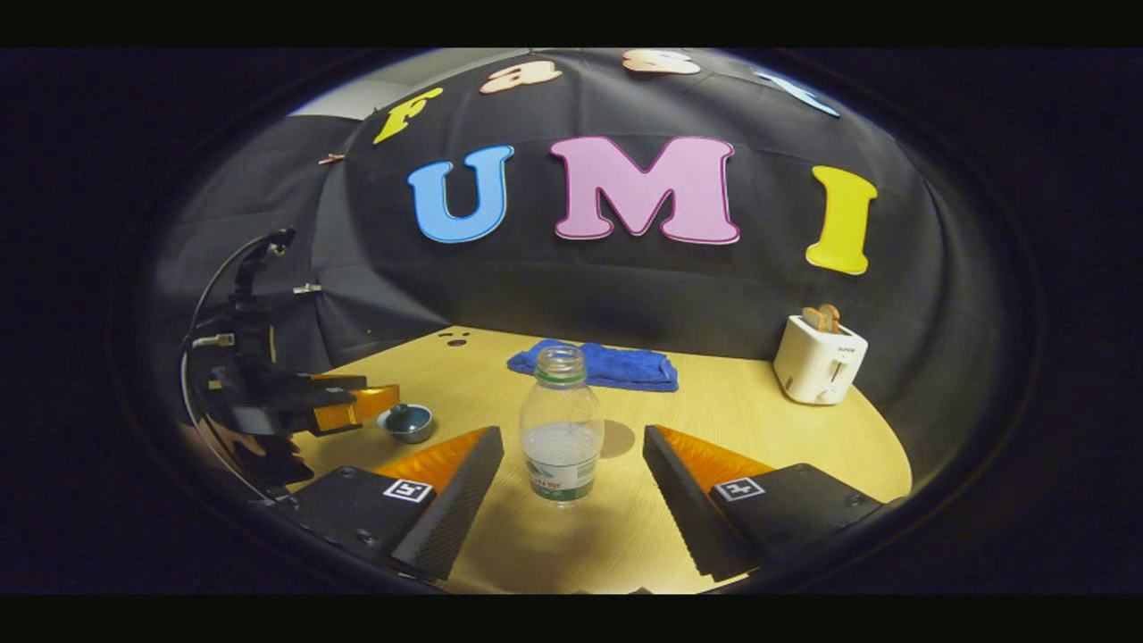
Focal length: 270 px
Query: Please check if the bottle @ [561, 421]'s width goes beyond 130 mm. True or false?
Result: False
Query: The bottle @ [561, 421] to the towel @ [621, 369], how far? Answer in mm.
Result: 389
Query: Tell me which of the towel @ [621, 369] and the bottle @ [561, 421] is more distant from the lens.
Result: towel
